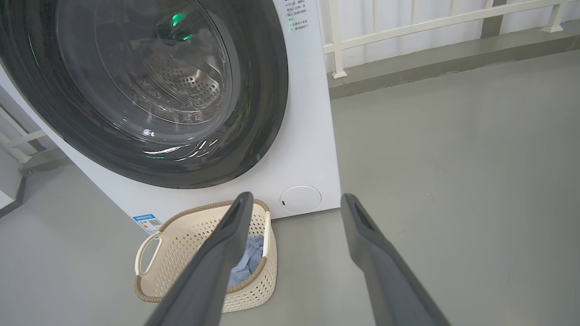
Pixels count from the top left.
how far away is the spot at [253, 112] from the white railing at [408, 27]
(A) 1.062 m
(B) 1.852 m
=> (A)
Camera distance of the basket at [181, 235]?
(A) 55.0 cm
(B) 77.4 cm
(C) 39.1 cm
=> (A)
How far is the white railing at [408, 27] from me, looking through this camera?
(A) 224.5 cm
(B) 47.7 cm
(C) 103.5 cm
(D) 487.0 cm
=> (C)
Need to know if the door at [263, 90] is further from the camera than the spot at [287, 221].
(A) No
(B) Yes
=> (A)
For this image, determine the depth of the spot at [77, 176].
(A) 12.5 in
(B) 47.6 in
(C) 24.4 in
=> (B)
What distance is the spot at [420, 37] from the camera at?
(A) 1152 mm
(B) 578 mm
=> (A)
